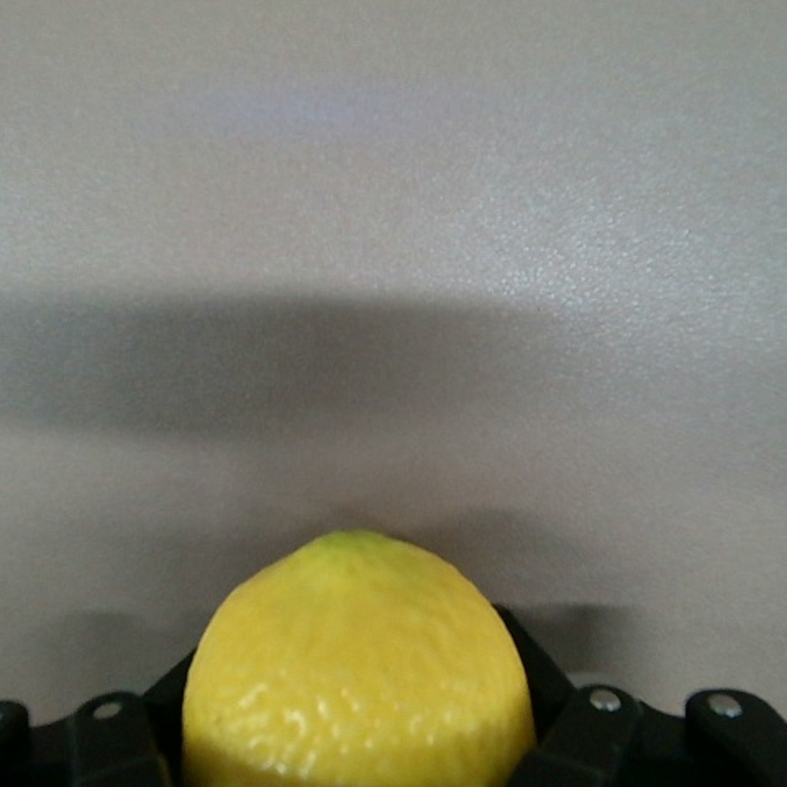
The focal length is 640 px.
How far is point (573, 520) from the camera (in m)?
0.145
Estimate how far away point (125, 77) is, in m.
0.134
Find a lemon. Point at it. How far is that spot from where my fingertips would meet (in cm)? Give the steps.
Where the fingertips would meet: at (375, 627), depth ≈ 16.4 cm
Lemon: at (353, 664), depth ≈ 10.1 cm
Forward = object depth − fingertip depth = 10.1 − 16.4 = -6.3 cm
Right of the fingertips ≈ 0.1 cm
Down from the fingertips ≈ -1.7 cm
Distance = √(forward² + right² + down²) = √((-6.3)² + 0.1² + (-1.7)²) = 6.5 cm
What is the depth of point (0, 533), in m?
0.149
